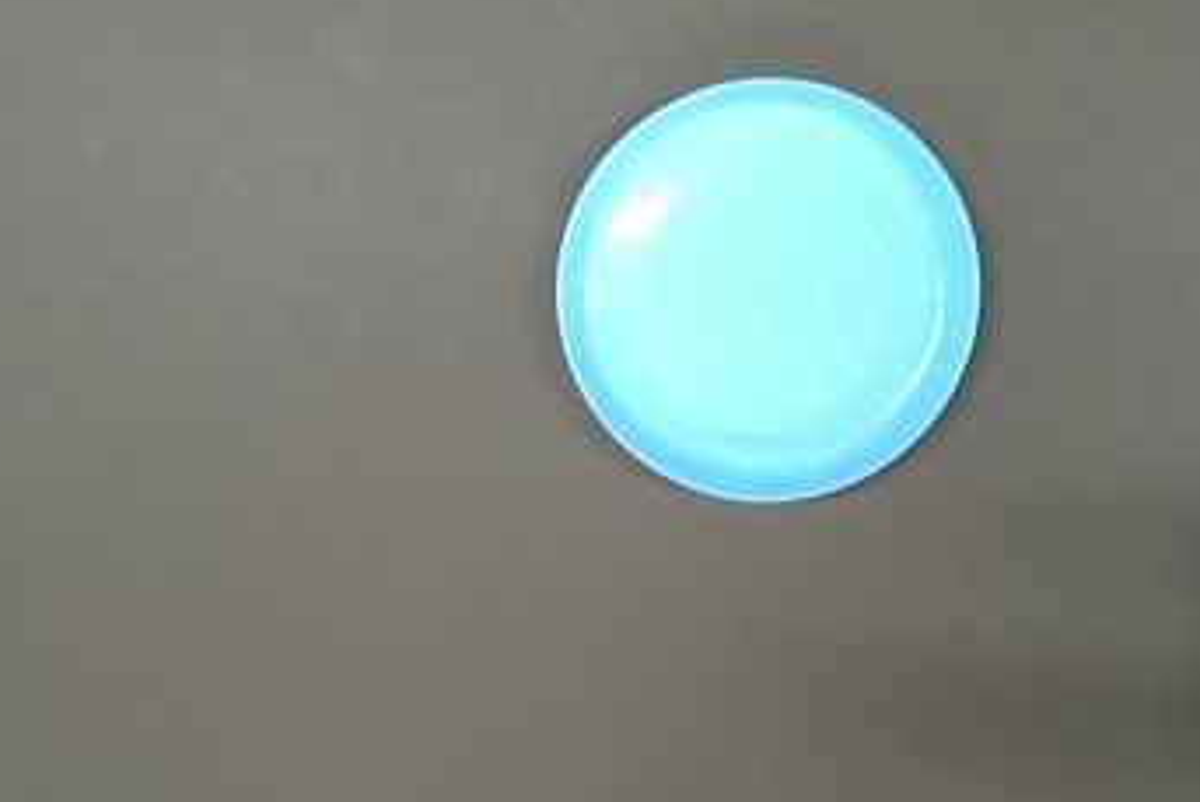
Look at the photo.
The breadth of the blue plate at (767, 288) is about 18.7 centimetres.
